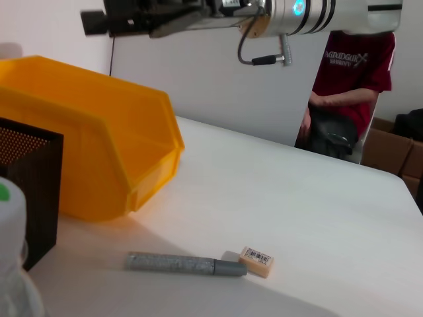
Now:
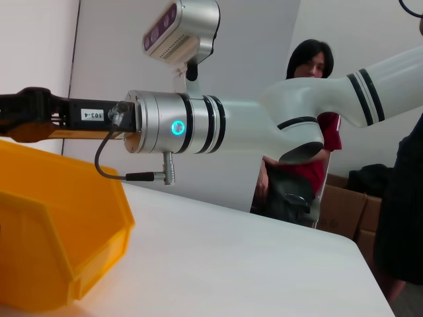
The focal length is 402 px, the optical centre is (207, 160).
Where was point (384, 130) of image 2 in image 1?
out of view
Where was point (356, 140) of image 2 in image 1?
[407, 82]
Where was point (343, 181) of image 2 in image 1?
[389, 125]
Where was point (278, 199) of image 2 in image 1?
[320, 139]
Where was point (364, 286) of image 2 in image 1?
[410, 221]
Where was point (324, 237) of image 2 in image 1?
[370, 173]
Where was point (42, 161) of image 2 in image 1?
[96, 82]
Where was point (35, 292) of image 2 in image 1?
[95, 203]
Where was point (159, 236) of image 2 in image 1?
[205, 164]
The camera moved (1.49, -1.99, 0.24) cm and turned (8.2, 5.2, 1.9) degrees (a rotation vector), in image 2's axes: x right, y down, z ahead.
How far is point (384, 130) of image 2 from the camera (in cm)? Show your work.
Match in image 1: out of view, so can't triangulate
Depth ≈ 282.9 cm
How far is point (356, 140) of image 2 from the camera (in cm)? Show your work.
Match in image 1: (407, 82)
Lens distortion: small
With the camera's turn undone = (407, 82) rotated by (-8.2, -5.2, -1.9) degrees = (359, 137)
Shift in x = 359 − 356 = 3 px, too small to triangulate
Depth ≈ 286.3 cm
